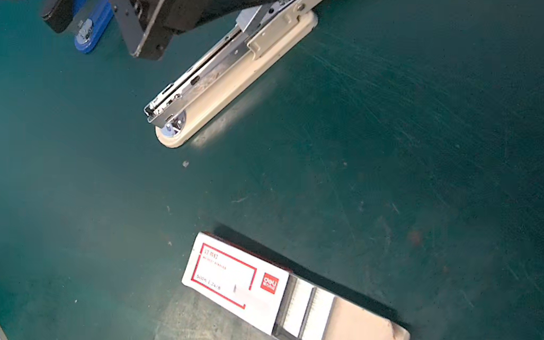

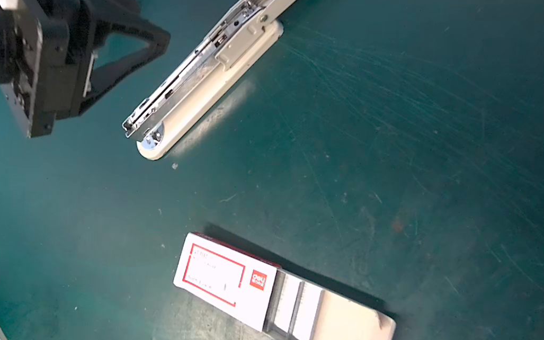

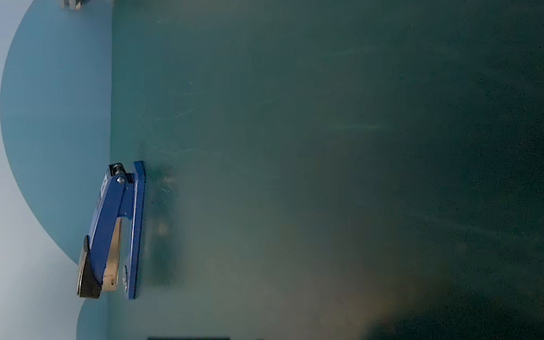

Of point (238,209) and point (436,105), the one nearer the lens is point (436,105).
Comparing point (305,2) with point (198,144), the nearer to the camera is point (305,2).
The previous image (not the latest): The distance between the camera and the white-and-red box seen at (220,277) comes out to 0.24 m.
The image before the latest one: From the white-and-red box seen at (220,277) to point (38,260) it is 0.25 m.
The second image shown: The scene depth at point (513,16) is 0.22 m.
